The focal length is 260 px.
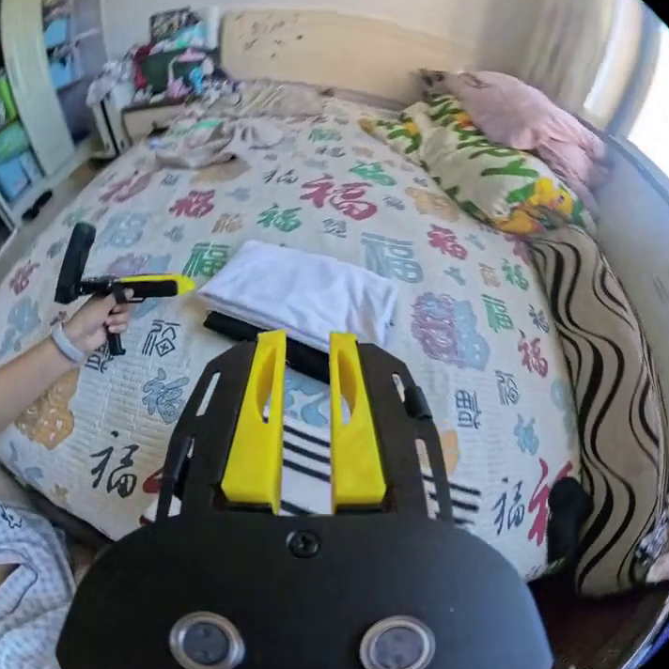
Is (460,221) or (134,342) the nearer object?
(134,342)

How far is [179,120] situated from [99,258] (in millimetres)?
1046

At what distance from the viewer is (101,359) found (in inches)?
15.30

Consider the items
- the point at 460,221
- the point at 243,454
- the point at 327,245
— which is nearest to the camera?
the point at 243,454

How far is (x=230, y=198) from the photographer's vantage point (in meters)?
0.653

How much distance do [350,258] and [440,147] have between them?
2.638ft

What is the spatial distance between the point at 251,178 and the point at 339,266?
48.5 cm

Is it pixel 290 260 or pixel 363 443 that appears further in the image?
pixel 290 260

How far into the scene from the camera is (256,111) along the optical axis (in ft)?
3.393

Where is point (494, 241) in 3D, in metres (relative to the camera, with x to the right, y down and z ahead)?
(0.557, -0.315, 0.794)

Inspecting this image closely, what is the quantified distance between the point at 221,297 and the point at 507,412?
0.620m

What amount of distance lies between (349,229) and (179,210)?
473mm

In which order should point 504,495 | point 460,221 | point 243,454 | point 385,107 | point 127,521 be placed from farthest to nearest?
point 385,107
point 460,221
point 504,495
point 127,521
point 243,454

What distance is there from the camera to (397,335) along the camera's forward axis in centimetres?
52.3

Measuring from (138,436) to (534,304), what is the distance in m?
1.032

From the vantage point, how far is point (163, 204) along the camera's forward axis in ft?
2.009

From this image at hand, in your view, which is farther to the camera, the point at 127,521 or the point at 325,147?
the point at 325,147

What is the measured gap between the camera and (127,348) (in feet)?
1.350

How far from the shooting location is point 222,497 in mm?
56

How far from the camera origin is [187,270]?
1.666 ft

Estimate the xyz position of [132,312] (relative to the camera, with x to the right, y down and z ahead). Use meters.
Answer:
(-0.413, -0.048, 0.443)

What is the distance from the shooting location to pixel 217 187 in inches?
26.62

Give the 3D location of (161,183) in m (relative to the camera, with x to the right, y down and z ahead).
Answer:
(-0.552, -0.500, 0.660)
